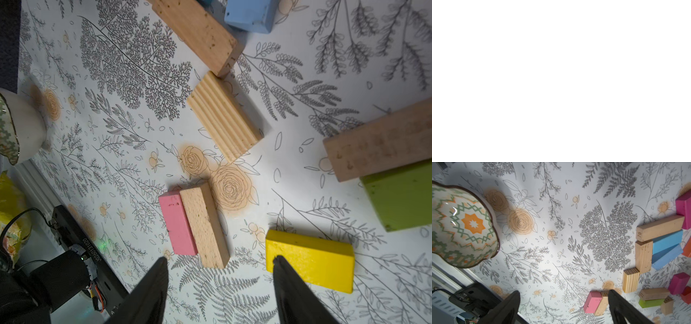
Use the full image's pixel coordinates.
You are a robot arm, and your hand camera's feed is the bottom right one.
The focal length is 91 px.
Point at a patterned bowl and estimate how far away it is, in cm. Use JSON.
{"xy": [464, 225], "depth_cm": 13.1}
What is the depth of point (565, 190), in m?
0.136
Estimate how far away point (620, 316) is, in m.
0.081
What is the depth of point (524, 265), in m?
0.182
